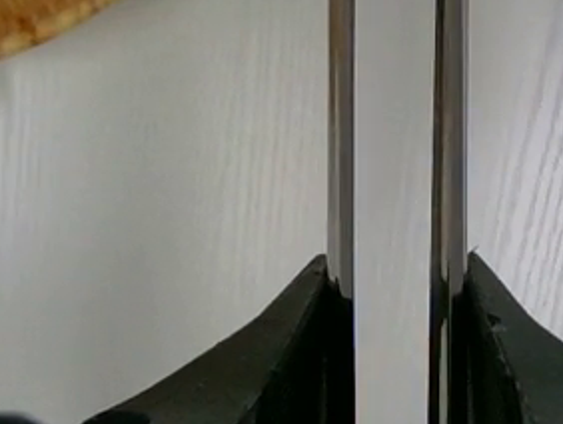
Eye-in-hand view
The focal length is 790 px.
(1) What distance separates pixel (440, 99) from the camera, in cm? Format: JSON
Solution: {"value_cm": 28.8}
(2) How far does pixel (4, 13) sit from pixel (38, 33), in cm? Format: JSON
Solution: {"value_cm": 2.3}
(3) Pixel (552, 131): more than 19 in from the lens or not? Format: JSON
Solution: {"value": false}
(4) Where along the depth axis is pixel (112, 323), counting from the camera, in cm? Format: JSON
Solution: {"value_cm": 34.9}
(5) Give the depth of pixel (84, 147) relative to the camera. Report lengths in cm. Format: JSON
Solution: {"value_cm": 32.9}
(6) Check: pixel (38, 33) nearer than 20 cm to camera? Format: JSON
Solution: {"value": false}
